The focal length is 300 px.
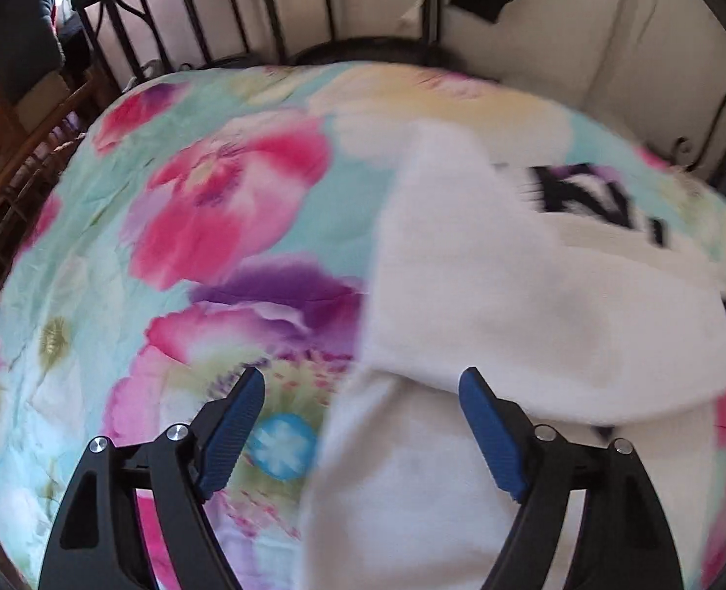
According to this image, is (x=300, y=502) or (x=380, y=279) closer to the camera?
(x=300, y=502)

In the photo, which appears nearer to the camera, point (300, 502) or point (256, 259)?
point (300, 502)

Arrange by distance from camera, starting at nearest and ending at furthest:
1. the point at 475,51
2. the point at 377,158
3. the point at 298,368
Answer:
the point at 298,368, the point at 377,158, the point at 475,51

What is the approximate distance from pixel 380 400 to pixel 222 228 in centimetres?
15.4

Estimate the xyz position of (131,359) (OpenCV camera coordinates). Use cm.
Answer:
(-15.2, 4.3, 15.2)

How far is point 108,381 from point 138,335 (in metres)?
0.043

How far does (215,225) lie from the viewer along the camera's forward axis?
193mm

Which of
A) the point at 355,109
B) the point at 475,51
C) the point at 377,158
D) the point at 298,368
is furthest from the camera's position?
the point at 475,51

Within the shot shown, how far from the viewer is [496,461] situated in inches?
2.87

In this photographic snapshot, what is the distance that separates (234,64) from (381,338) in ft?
2.687

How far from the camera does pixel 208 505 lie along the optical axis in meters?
0.118

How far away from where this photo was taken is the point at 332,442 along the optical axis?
5.14 inches

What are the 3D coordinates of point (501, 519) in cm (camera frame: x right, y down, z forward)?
(6.9, 11.1, 10.7)

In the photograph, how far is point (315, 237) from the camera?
187 mm

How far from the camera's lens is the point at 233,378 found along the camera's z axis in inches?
5.89

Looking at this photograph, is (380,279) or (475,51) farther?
(475,51)

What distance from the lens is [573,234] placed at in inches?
6.42

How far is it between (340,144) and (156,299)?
0.178 meters

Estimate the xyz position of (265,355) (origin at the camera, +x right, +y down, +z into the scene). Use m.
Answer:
(-0.053, 0.033, 0.156)

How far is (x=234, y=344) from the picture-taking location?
15.8 cm

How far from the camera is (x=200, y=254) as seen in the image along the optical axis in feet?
0.604

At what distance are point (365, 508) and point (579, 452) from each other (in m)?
0.098

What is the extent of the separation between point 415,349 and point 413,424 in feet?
0.121
